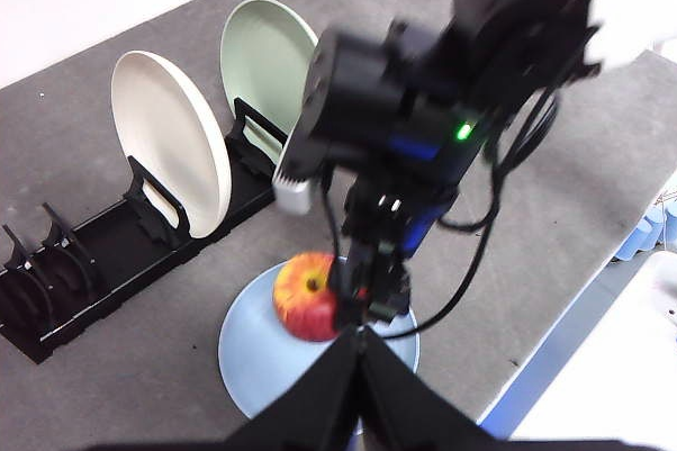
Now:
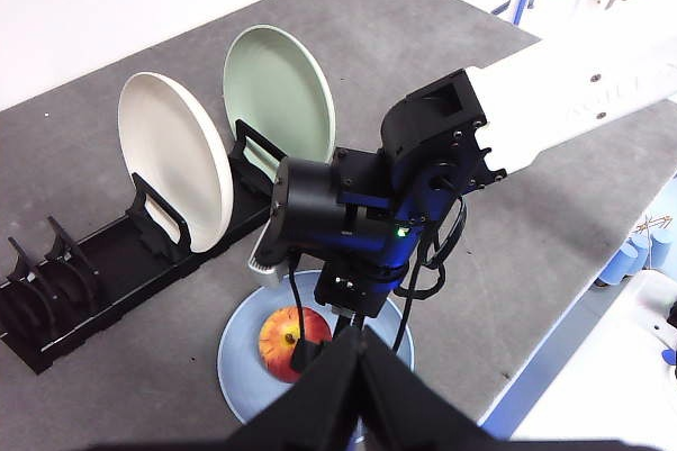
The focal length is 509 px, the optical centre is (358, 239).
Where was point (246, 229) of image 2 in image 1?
[248, 212]
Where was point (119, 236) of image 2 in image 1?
[117, 221]
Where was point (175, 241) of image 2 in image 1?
[174, 226]
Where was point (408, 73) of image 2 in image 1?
hidden
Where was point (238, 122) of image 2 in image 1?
[237, 100]
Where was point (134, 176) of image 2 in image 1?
[130, 158]
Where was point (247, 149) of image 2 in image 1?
[247, 128]
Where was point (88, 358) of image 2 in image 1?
[88, 347]
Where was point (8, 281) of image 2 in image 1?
[5, 269]
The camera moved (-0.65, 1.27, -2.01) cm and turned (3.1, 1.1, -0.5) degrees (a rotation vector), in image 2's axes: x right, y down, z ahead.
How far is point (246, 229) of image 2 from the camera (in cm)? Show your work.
Match in image 1: (248, 212)
Lens distortion: small
Without the rotation = (248, 212) rotated by (-3.1, -1.1, 0.5) degrees = (238, 239)
Parallax in y = 239 - 229 = 10 px
Pixels from centre = 239 - 239 = 0 px
Depth = (focal length * move down - pixels from centre * move ahead) / parallax = (509 * 1.27 - 0 * (-2.01)) / 10 = (646.43 - 0) / 10 = 646.43 / 10 = 64.6 cm
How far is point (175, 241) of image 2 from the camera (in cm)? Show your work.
Match in image 1: (174, 226)
Lens distortion: small
Without the rotation = (174, 226) rotated by (-3.1, -1.1, 0.5) degrees = (163, 252)
Parallax in x = 163 - 175 = -12 px
Pixels from centre = 163 - 358 = -195 px
Depth = (focal length * move right - pixels from centre * move ahead) / parallax = (509 * (-0.65) - (-195) * (-2.01)) / (-12) = (-330.85 - 391.95) / (-12) = -722.8 / (-12) = 60.2 cm
